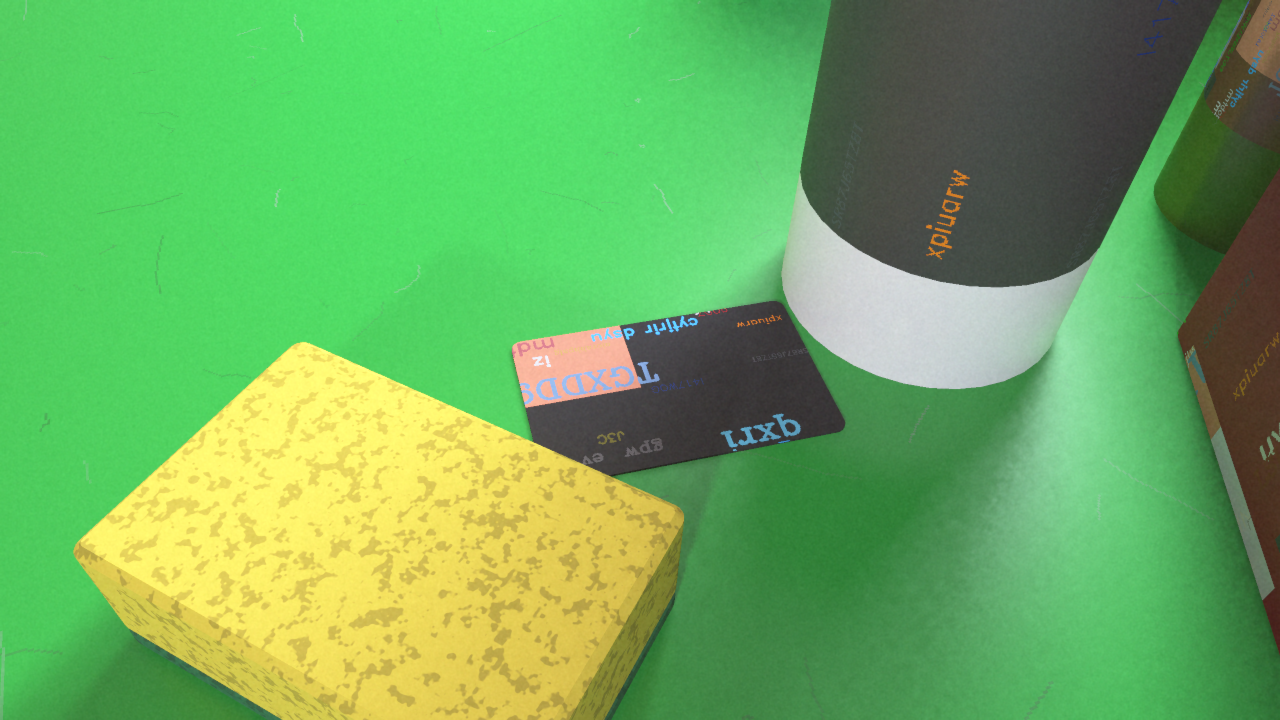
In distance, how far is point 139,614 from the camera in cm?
19.6

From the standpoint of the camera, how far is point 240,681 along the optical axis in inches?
7.59

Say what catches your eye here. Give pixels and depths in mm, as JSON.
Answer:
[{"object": "sponge", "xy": [386, 558], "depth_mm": 190}]

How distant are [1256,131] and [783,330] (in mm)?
162

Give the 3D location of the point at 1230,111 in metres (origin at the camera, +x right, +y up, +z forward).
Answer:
(0.188, 0.079, 0.305)

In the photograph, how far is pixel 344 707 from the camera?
17.1 cm

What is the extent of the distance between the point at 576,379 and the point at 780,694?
0.345ft

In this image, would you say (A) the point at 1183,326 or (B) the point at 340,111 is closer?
(A) the point at 1183,326

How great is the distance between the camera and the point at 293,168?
342 mm

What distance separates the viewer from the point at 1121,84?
0.684 ft

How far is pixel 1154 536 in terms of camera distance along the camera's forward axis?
0.806 ft

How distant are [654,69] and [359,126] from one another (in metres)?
0.122

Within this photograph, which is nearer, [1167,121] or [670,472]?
[670,472]

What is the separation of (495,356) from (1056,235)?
0.156 meters

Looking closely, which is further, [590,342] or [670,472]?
[590,342]

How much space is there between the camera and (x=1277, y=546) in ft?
0.754

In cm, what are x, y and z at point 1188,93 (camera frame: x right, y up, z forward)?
(22.9, 11.1, 39.8)

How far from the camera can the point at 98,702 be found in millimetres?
207
